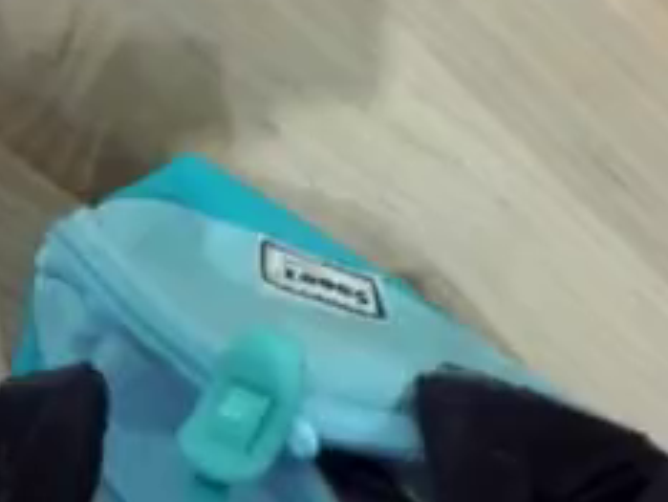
Measured from the camera, pixel x=434, y=228 is 11.9 in away.
Pixel x=580, y=55 is farther from the camera than the bag at pixel x=156, y=276 by 3.3 in.
The range from the camera to pixel x=368, y=1 is 11.3 in.
The z-distance from the camera to pixel x=379, y=256 is 11.7 in.
Measured from the camera, pixel x=133, y=164 is 10.7 in away.
Relative to pixel x=331, y=305, pixel x=557, y=265 is further back by 3.1 in.
Measured in 3D, the distance from pixel x=434, y=228 to the bag at pixel x=156, y=276 is 4.0 in.
In the real scene, pixel x=368, y=1 and pixel x=133, y=164 are separated by 3.0 in, point to point.
